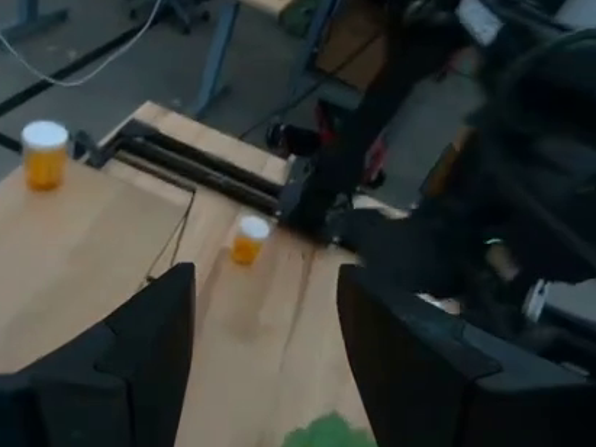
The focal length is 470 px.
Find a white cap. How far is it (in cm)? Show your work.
Pixel: (45, 137)
Opposite edges: (22, 134), (67, 134)
Size in the image = 67 - 22 = 45 px
Physical size ≈ 4.4 cm
Depth = focal length * physical size / size in the image = 470 * 4.4 / 45 = 46.0 cm
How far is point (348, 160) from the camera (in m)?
0.718
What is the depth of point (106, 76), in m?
2.654
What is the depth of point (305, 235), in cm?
82.9
